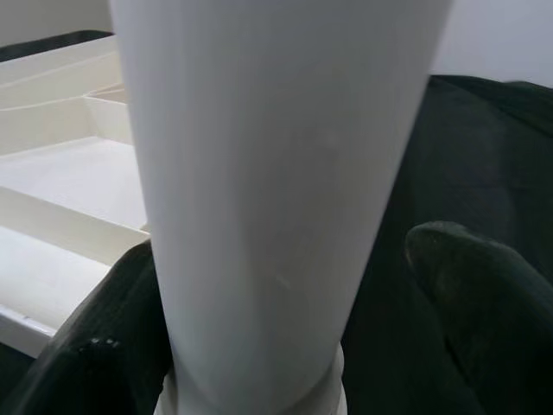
The camera is separated from point <487, 326> by 7 cm.
In camera coordinates, point <277, 358> has a depth of 6 cm.
In this image, the depth of point <521, 293> is roughly 6 cm.
A string stretched from point <521, 293> to point <132, 256> would measure 7 cm.
Looking through the camera, point <270, 399> is about 6 cm away.
distance from point <466, 258> to point <270, 399> is roughly 5 cm
